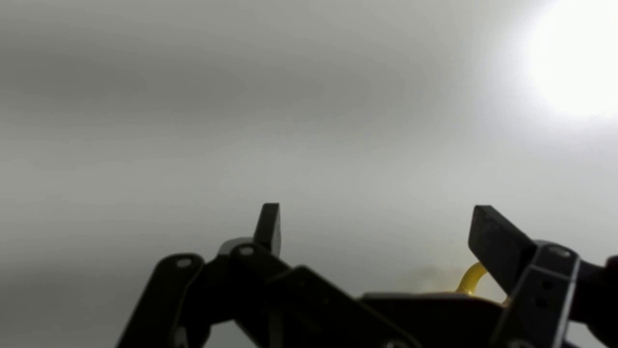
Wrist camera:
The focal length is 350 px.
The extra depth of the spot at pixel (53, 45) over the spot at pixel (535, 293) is 0.171 m.
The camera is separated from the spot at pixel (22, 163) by 0.248 m.
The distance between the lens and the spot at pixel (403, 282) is 0.334 m.
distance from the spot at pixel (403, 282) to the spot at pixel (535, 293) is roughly 0.258 m
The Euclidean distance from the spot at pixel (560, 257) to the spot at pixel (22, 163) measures 0.314 m.
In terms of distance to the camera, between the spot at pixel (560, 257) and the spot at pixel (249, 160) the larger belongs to the spot at pixel (249, 160).
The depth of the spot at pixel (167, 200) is 0.275 m.
